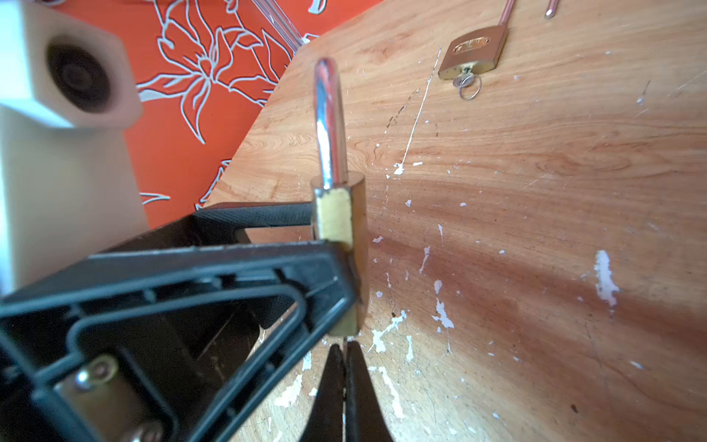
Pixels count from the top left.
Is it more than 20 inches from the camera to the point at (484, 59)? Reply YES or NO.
NO
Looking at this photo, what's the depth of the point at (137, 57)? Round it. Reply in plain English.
Estimated at 22 inches.
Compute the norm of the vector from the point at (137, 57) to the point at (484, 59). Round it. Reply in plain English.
The distance is about 28 inches.
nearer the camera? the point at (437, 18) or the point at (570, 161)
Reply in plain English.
The nearer one is the point at (570, 161).
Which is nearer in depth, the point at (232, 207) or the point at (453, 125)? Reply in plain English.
The point at (232, 207) is the nearer one.
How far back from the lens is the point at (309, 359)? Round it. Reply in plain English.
Roughly 9 inches from the viewpoint.
